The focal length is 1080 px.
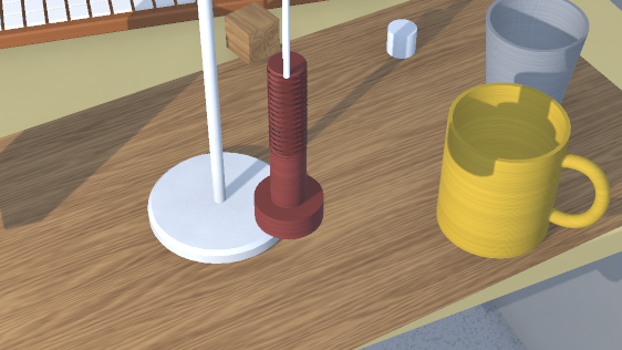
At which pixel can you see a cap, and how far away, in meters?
(401, 39), 0.916 meters

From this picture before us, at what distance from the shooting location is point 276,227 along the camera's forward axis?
1.887 ft

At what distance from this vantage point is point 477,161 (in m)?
0.711

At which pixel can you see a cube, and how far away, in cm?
(252, 32), 90.2 cm

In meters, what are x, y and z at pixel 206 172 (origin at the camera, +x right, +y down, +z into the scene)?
(-0.079, -0.002, 0.809)

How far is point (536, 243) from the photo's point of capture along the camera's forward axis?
30.34 inches

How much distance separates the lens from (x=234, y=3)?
0.967 meters

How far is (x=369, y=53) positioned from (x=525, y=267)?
0.264 m

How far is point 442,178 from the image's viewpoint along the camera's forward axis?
0.765m

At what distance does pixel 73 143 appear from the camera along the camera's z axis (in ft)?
2.793

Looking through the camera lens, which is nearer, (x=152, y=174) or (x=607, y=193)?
(x=607, y=193)

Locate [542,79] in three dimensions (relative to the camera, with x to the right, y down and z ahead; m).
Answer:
(0.172, -0.071, 0.800)

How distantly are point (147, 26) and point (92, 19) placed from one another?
0.160 feet

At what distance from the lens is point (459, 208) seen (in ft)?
2.463

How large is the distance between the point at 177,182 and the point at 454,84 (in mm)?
257

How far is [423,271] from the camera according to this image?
0.758 metres

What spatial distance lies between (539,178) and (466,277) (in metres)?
0.089
